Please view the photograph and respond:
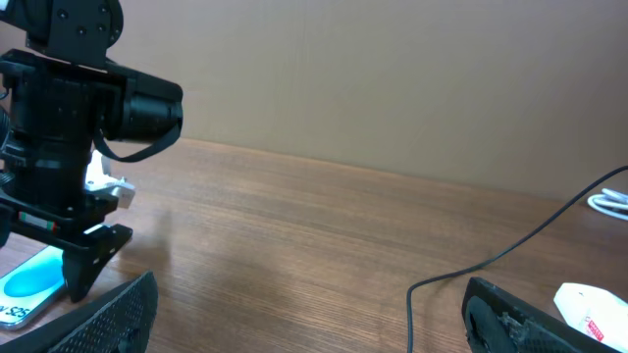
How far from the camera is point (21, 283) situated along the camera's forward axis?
30.2 cm

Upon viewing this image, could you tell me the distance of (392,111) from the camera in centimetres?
57.0

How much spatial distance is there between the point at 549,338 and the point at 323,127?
57.2cm

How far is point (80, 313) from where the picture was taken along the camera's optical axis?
2.66 inches

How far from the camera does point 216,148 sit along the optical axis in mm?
665

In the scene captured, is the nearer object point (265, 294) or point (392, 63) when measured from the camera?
point (265, 294)

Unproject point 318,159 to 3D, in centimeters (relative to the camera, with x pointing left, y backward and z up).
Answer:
(-1.5, -64.9, 3.3)

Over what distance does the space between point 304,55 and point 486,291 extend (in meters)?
0.549

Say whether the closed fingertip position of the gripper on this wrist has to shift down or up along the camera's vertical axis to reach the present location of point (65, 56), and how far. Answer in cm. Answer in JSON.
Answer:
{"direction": "up", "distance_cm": 12.2}

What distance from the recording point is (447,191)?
548 mm

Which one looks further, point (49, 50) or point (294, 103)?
point (294, 103)

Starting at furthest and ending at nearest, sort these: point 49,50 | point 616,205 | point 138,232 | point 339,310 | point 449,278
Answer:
point 616,205 > point 138,232 > point 449,278 > point 339,310 > point 49,50

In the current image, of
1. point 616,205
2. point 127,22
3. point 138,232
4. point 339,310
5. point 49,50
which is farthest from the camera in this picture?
point 127,22

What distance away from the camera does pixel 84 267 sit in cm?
27.0

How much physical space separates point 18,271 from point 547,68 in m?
0.718

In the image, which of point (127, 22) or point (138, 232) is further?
point (127, 22)

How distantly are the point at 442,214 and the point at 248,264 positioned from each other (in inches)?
11.69

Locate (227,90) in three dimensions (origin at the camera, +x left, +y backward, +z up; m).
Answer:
(0.170, -0.643, 0.172)

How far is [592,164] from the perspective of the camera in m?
0.516

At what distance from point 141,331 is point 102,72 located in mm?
256

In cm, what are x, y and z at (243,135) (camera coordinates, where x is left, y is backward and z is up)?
(14.3, -67.8, 8.4)

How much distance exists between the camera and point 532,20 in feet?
1.499

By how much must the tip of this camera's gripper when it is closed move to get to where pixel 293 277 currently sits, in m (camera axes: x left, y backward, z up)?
(0.019, -0.252, -0.077)

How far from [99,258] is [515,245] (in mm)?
481

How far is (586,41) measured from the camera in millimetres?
451

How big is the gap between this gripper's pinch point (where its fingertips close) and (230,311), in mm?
243

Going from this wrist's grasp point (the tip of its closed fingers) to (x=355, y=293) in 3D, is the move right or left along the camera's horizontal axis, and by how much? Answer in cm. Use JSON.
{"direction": "right", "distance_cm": 4.7}
